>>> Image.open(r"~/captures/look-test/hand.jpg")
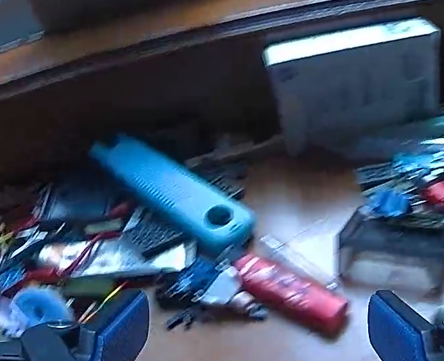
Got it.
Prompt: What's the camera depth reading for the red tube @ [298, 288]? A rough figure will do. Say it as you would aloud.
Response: Twenty-six centimetres.

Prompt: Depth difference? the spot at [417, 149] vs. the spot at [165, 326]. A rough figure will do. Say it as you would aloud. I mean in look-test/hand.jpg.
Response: Five centimetres.

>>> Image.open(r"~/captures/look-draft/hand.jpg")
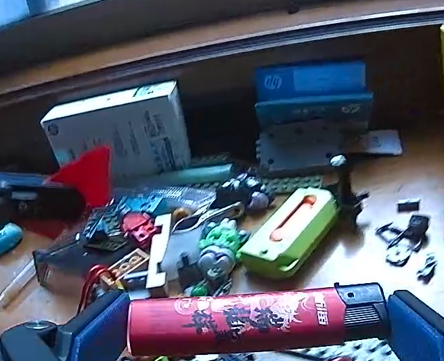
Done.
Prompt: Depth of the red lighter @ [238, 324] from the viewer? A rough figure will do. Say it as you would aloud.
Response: Thirteen centimetres.

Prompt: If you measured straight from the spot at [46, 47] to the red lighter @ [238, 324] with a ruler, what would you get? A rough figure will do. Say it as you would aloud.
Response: Forty-eight centimetres.

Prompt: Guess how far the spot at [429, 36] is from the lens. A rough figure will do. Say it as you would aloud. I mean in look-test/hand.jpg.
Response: Thirty-two centimetres.

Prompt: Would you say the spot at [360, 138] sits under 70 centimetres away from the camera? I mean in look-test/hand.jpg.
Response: Yes.

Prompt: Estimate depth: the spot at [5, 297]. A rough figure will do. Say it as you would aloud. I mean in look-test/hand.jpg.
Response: Thirty-one centimetres.

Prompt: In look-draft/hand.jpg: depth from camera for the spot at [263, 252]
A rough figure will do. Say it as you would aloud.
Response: Thirty centimetres.

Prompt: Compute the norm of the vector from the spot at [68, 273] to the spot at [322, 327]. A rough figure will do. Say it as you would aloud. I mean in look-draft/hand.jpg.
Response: Twenty-five centimetres.

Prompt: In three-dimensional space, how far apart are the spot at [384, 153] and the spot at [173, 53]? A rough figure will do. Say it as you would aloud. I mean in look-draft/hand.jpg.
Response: Twenty centimetres.

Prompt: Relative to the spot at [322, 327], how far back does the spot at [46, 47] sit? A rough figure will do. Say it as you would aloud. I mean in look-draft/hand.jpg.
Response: Forty centimetres.

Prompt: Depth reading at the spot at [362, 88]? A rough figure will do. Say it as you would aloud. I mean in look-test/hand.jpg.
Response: Thirty-four centimetres.

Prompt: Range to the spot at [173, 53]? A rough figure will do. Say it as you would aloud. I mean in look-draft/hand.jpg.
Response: Forty-three centimetres.

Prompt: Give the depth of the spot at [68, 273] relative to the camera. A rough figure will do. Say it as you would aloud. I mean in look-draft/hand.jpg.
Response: Thirty-three centimetres.

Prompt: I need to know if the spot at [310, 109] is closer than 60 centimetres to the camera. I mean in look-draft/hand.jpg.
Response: Yes.

